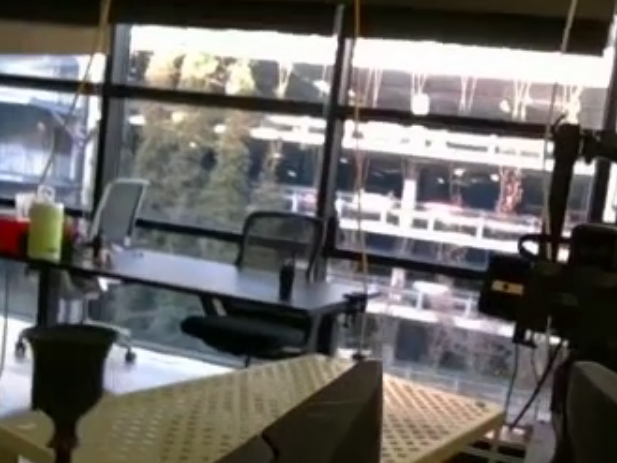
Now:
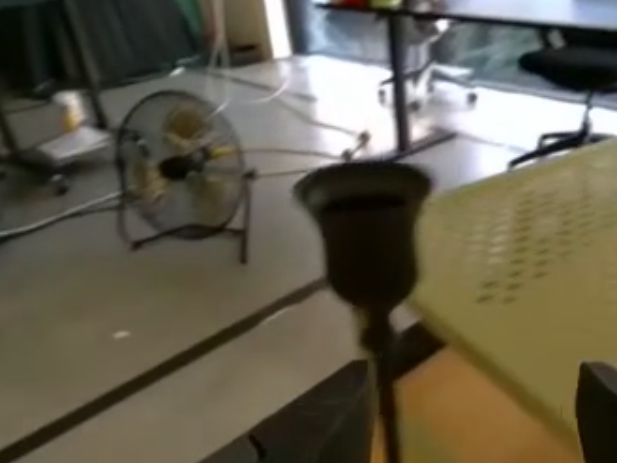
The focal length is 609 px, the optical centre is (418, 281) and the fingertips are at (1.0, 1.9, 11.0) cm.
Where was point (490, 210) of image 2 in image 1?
[156, 409]
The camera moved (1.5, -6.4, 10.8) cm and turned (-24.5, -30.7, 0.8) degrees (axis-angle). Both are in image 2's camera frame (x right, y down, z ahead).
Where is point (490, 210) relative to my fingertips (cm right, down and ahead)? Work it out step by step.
In image 1: (156, 409)
Lens distortion: small
Without the rotation = (156, 409) rotated by (24.5, 30.7, -0.8) degrees = (502, 140)
Disparity in y = 140 − 210 = -70 px
Pixels from centre = 140 − 281 = -141 px
Depth = (focal length × move down − pixels from centre × move ahead) ÷ disparity = (609 × (-6.4) − (-141) × 10.8) ÷ (-70) = (-3897.6 − (-1522.8)) ÷ (-70) = -2374.8 ÷ (-70) = 33.9 cm
Right of the camera = (x − centre x) × depth ÷ focal length = (490 − 418) × 33.9 ÷ 609 = 4.0 cm
Down from the camera = (y − centre y) × depth ÷ focal length = (210 − 281) × 33.9 ÷ 609 = -4.0 cm
From the fingertips = (right, down, depth) − fingertips = (4.0, -4.0, 33.9) − (1.0, 1.9, 11.0) = (3.0, -5.9, 22.9) cm
Between the fingers? no
